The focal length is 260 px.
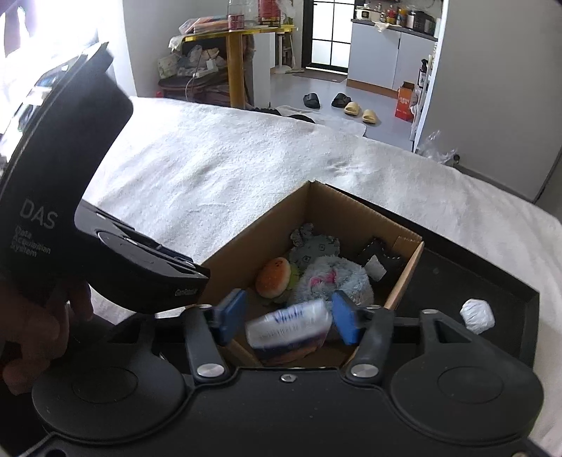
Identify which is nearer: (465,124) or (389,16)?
(465,124)

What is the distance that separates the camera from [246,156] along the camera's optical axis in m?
0.499

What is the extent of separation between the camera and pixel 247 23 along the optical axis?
0.711m

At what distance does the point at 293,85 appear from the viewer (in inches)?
82.81

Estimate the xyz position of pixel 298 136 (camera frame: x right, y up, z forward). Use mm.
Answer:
(22, 210, 549)

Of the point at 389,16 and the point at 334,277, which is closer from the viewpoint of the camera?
the point at 334,277

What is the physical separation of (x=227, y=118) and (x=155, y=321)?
0.629m

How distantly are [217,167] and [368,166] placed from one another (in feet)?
0.939

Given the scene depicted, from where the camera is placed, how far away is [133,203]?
15.56 inches

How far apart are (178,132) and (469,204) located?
0.663 m

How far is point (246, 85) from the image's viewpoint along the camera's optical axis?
54.24 inches

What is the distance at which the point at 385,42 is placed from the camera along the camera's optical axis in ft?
5.535

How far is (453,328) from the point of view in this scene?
0.233 ft

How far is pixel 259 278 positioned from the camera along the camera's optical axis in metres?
0.262

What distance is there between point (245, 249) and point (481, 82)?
4.415 ft

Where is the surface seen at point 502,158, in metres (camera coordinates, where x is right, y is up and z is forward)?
(1.136, 0.389, 1.006)

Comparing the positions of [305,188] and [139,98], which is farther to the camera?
[139,98]
